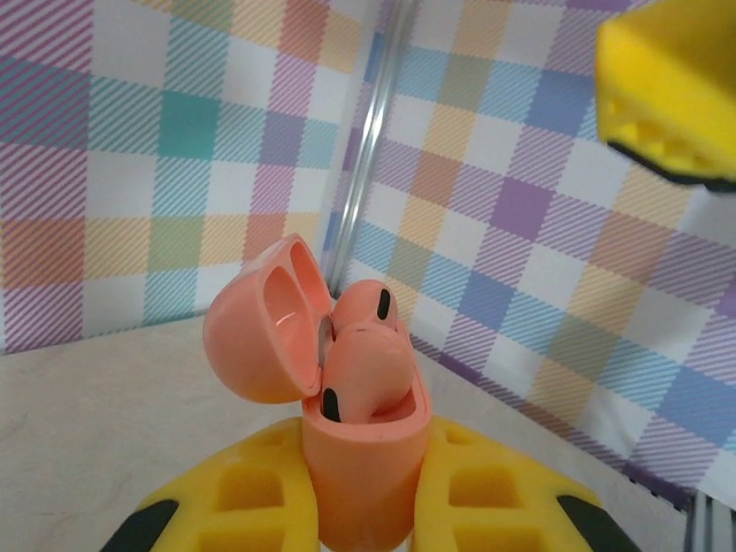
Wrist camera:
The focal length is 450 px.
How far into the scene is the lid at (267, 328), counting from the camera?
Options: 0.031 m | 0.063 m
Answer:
0.063 m
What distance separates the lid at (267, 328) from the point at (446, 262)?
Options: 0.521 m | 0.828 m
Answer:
0.828 m
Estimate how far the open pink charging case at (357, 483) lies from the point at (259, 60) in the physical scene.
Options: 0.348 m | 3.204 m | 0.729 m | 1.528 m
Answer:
0.729 m
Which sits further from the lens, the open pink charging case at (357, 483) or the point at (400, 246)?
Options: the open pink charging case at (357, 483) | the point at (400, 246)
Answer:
the point at (400, 246)
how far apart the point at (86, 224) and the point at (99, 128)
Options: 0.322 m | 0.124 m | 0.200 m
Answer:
0.124 m
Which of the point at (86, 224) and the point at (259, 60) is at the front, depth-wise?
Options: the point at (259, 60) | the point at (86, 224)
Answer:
the point at (86, 224)
